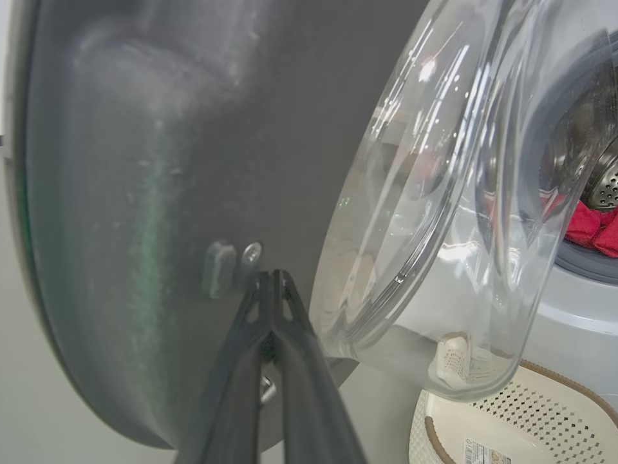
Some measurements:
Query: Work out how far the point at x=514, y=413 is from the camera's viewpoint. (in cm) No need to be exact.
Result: Approx. 57 cm.
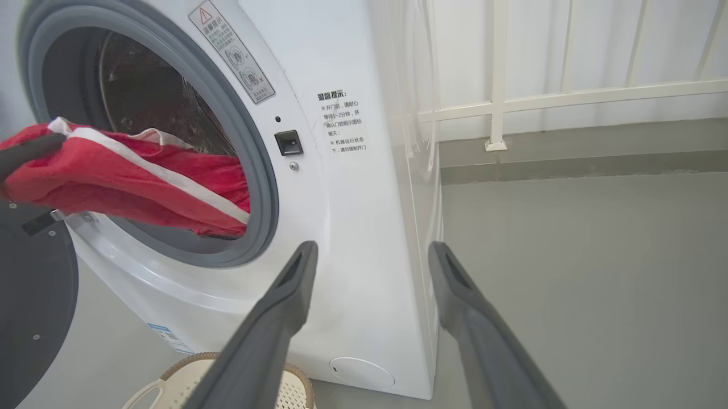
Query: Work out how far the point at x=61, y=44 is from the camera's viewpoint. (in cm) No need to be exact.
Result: Approx. 26 cm.
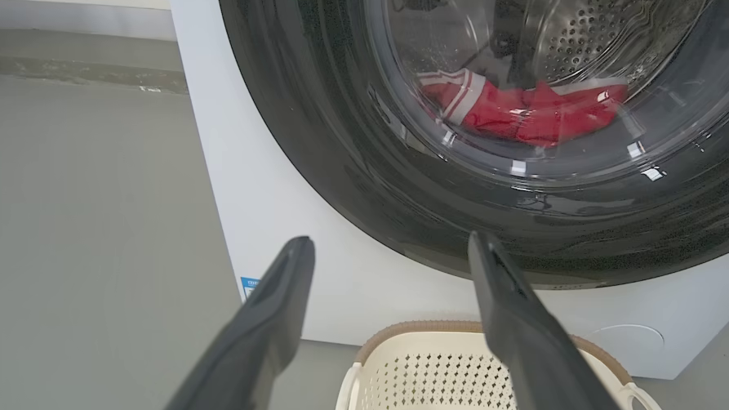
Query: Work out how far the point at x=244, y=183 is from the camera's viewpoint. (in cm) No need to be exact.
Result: Approx. 39 cm.
